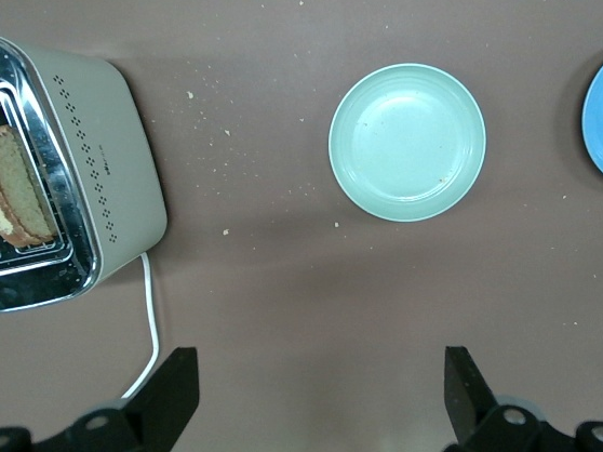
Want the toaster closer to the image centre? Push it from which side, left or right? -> left
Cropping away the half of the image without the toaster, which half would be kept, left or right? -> left
